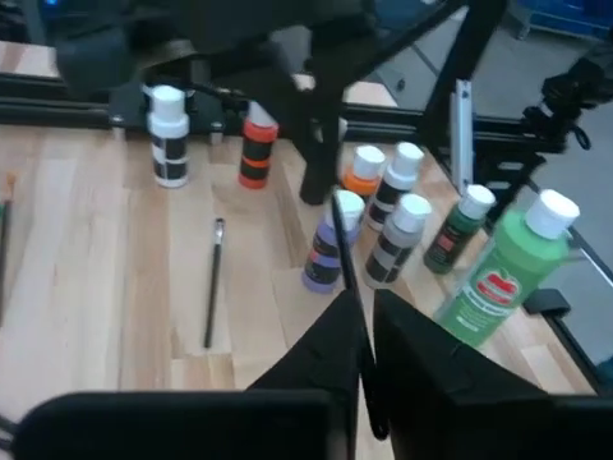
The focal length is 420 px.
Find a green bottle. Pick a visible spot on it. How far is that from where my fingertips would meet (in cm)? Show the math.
Where the fingertips would meet: at (374, 306), depth ≈ 11.0 cm
Green bottle: at (525, 253), depth ≈ 28.3 cm
Ahead = object depth − fingertip depth = 28.3 − 11.0 = 17.3 cm
Right of the fingertips ≈ 12.0 cm
Down from the fingertips ≈ -0.6 cm
Total distance = √(ahead² + right² + down²) = √(17.3² + 12.0² + (-0.6)²) = 21.1 cm
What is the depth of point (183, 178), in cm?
43.2
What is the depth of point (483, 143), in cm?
65.1
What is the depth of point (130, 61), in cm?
16.5
